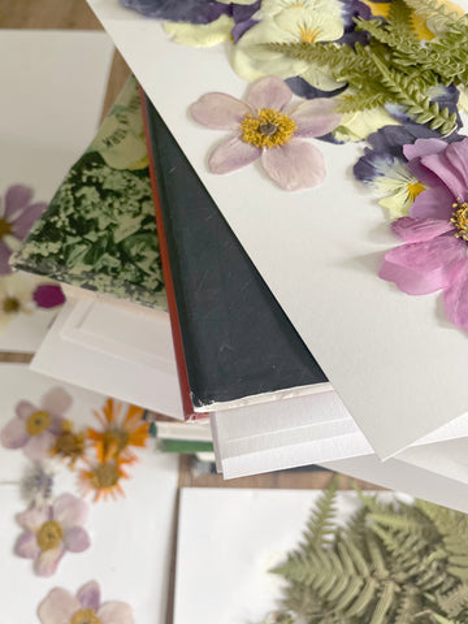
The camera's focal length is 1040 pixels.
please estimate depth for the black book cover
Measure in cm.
41.6
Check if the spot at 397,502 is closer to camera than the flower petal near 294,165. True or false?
false
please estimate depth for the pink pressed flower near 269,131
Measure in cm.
44.2
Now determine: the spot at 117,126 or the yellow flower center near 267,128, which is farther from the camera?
spot at 117,126
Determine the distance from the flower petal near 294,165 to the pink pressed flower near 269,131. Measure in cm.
2.2
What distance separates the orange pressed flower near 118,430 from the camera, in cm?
64.8
